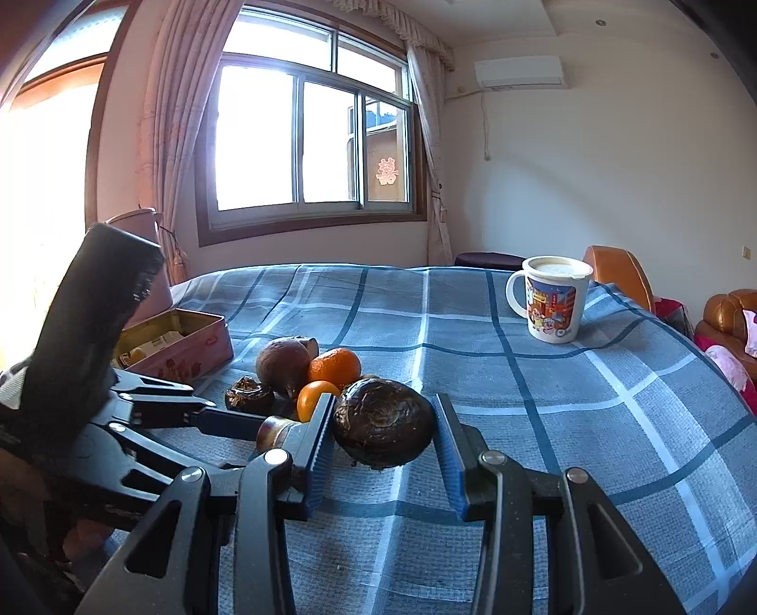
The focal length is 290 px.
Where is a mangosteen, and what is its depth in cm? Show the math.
Pixel: (384, 424)
Edges: (338, 401), (427, 446)
Apparent span = sqrt((427 - 338)**2 + (446 - 401)**2) = 100 px
Real span ~ 3.6 cm
Depth = focal length * real span / apparent span = 290 * 3.6 / 100 = 10.4 cm
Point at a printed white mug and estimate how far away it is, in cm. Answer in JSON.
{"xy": [556, 280], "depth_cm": 29.0}
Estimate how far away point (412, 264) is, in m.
2.33
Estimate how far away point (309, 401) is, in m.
0.20
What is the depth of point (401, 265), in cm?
223.8
